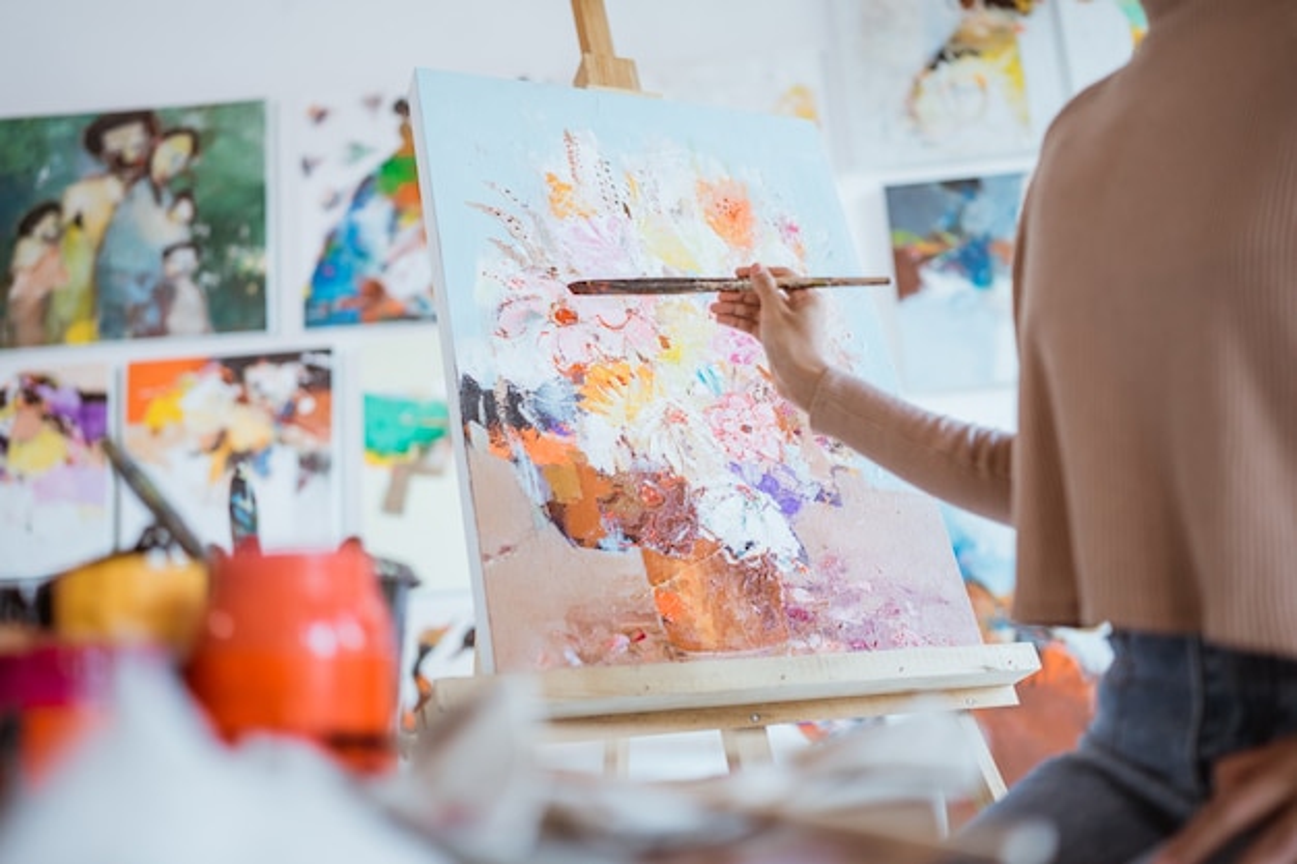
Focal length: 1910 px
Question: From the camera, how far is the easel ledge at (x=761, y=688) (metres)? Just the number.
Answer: 1.58

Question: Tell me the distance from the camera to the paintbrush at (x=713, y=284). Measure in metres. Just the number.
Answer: 1.70

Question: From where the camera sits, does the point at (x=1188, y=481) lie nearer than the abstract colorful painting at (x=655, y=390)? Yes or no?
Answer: Yes

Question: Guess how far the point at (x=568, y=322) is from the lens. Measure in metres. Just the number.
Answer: 1.73

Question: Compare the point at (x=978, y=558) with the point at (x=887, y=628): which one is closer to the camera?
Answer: point at (x=887, y=628)

